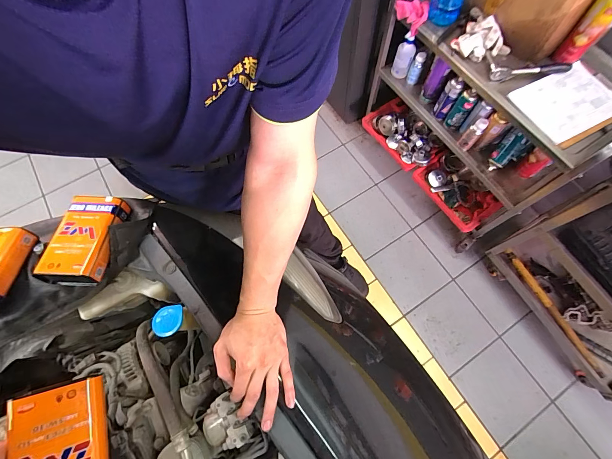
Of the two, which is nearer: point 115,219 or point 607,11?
point 115,219

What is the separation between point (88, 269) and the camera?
0.63 m

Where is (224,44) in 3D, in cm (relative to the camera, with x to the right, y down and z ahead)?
(-6.3, -14.5, 23.5)

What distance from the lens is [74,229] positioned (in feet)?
2.19

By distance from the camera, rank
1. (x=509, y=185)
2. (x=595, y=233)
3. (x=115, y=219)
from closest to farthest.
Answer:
(x=115, y=219) < (x=595, y=233) < (x=509, y=185)

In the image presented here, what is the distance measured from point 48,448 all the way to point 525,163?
1444 millimetres

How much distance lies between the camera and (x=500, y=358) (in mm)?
1331

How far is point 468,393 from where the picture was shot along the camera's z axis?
131.8 cm

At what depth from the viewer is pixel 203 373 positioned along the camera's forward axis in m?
0.72

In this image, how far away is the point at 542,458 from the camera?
1.22m

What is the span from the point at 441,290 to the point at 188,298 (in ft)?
4.06

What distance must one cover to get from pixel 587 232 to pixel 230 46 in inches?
48.57

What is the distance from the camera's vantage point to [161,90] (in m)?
0.26

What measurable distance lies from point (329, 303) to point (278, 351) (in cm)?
16.8

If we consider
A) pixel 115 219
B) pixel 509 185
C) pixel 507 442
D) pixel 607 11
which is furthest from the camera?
pixel 507 442

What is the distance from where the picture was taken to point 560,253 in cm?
100.7

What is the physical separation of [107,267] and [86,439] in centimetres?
31.4

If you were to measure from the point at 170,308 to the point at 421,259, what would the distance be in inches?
47.33

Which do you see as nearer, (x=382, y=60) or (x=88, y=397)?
(x=88, y=397)

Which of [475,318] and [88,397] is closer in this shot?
[88,397]

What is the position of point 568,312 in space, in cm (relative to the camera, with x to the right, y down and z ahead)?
(113.7, 35.7, 128.5)

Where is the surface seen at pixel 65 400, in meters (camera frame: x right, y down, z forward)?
(-0.367, 0.261, 0.485)

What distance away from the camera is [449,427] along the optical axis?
60.1 cm
